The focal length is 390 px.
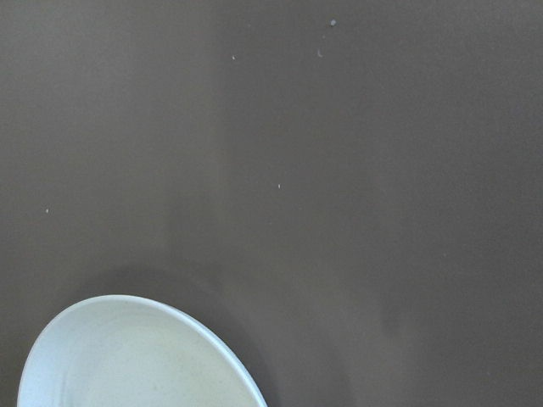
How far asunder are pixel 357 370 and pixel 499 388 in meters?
0.067

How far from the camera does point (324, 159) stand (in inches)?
8.43

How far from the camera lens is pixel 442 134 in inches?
7.53

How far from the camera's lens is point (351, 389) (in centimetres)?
21.2

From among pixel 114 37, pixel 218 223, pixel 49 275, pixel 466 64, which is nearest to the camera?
pixel 466 64

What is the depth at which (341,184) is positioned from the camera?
21.1cm

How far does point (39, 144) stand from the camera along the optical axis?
0.298 metres

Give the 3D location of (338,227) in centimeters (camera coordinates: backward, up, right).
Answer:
(-21.2, -1.4, 3.5)

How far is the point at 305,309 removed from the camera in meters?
0.221

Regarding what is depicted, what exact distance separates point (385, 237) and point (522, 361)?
0.083 meters

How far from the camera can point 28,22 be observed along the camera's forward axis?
0.300 metres

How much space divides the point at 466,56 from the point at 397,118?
0.041m

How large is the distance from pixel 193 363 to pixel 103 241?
10.7 cm

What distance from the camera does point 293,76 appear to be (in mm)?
220

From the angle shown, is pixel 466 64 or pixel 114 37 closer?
pixel 466 64

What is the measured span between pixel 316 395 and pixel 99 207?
18.9cm

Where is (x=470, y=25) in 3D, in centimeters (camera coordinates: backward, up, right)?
(-18.6, 8.4, 9.4)

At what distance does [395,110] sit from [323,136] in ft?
0.129

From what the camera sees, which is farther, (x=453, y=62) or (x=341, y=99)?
(x=341, y=99)

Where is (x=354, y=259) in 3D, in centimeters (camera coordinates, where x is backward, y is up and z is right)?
(-21.0, -3.1, 4.4)

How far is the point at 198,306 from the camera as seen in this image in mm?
248

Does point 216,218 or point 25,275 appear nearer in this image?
point 216,218

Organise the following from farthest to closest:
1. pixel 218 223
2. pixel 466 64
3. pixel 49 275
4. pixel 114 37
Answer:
1. pixel 49 275
2. pixel 114 37
3. pixel 218 223
4. pixel 466 64
